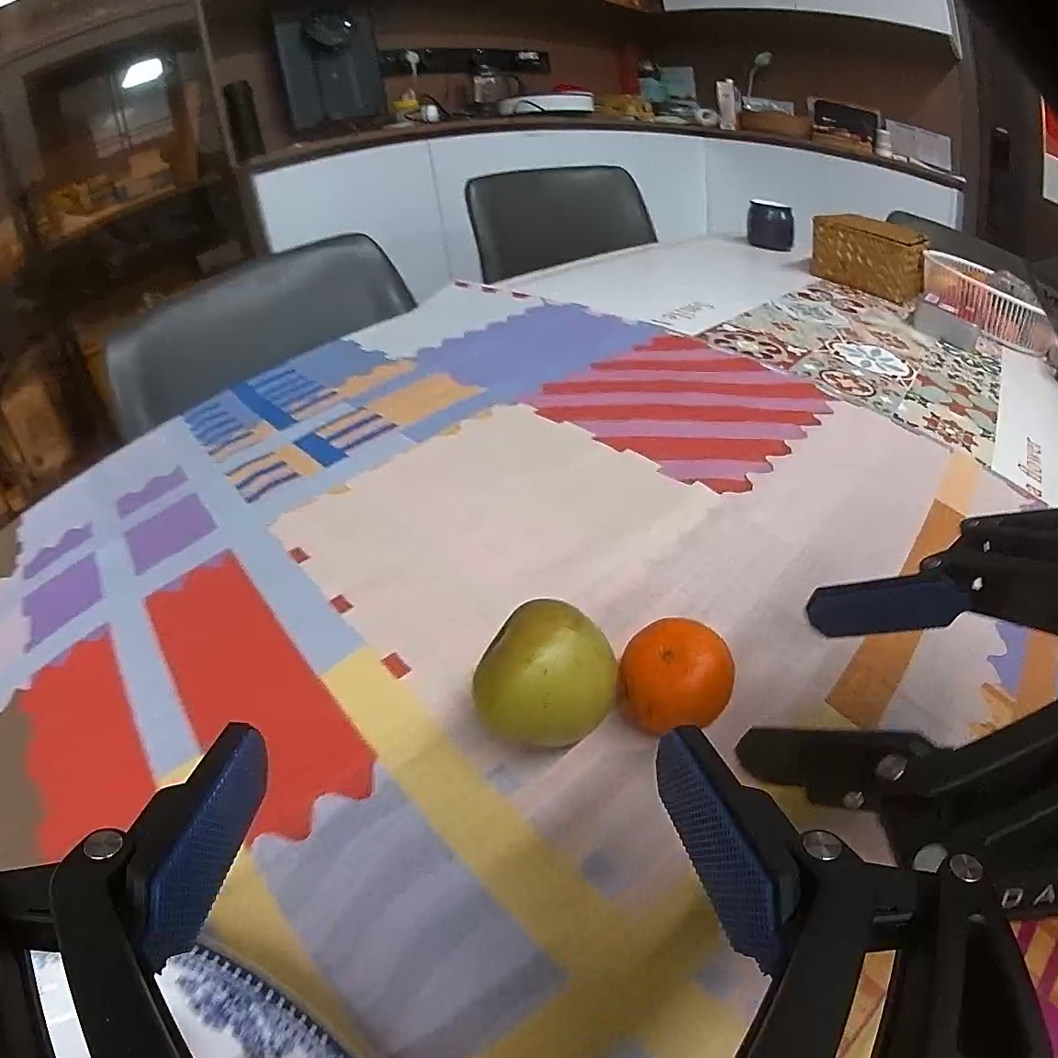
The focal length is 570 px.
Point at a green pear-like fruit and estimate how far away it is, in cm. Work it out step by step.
Position in the image: (547, 674)
Endpoints: (504, 737), (590, 622)
Apparent size = √((590 - 504)² + (737 - 622)²) = 144 px
True size ≈ 4.7 cm
Depth = focal length × true size / apparent size = 570 × 4.7 / 144 = 18.6 cm
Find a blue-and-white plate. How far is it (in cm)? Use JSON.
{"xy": [236, 1022], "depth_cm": 12.3}
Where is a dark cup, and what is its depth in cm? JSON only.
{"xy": [771, 222], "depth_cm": 72.0}
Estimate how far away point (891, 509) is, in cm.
25.8
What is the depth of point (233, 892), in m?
0.17
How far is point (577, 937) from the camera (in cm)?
14.5
